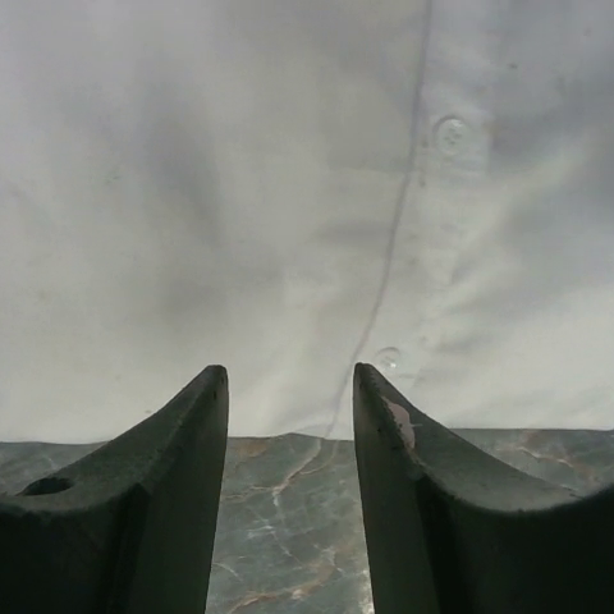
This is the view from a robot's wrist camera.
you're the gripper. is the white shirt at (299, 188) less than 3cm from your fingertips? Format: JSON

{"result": false}

